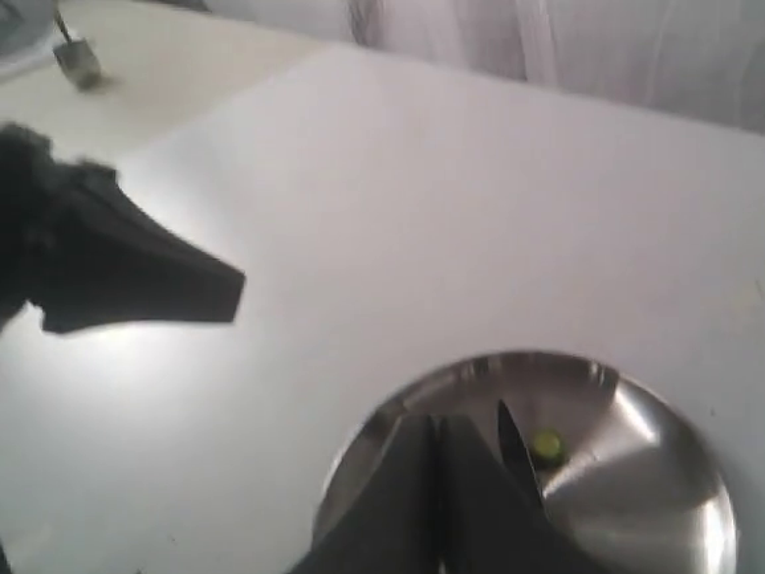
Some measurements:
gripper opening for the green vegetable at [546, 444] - 23 mm
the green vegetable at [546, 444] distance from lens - 452 mm
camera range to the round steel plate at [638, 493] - 417 mm
